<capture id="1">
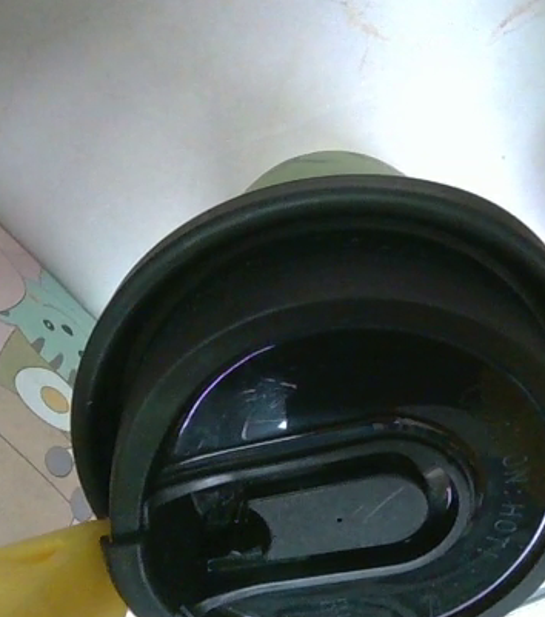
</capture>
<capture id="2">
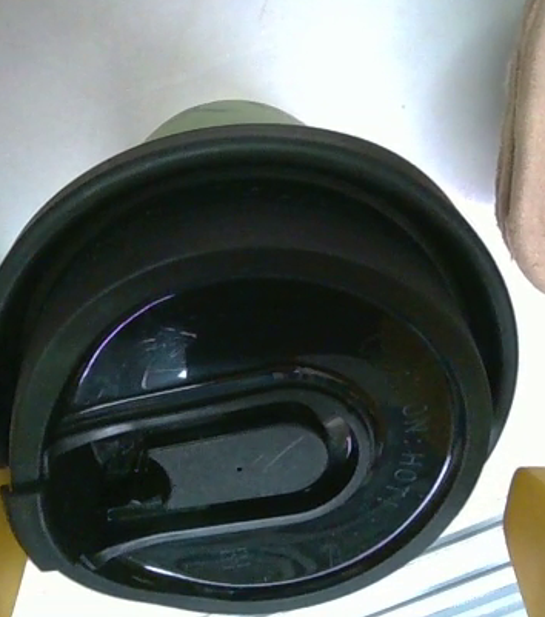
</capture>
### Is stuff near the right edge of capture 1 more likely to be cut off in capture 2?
no

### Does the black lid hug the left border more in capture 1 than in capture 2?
no

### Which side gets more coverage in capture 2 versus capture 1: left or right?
right

